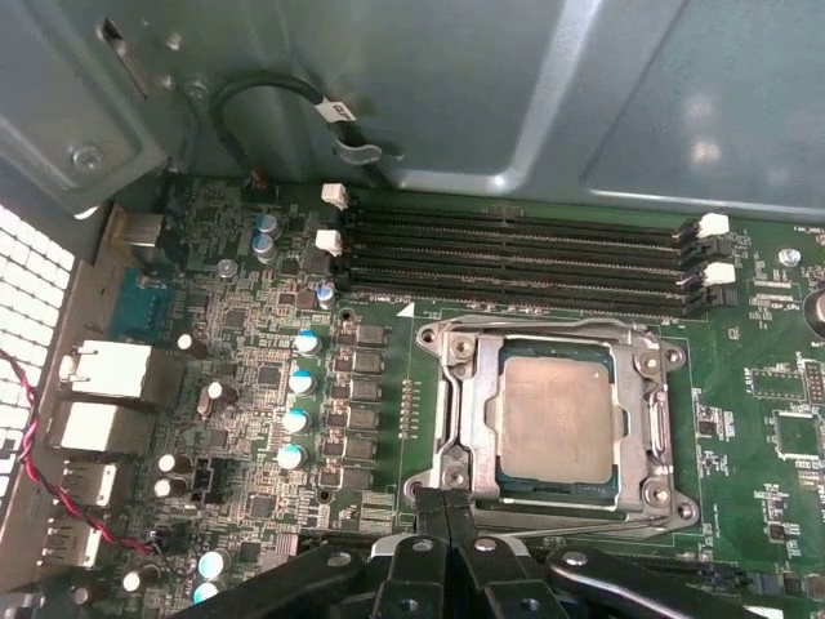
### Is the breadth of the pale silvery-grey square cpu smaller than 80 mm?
yes

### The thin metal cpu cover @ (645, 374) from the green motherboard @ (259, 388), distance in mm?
approx. 142 mm

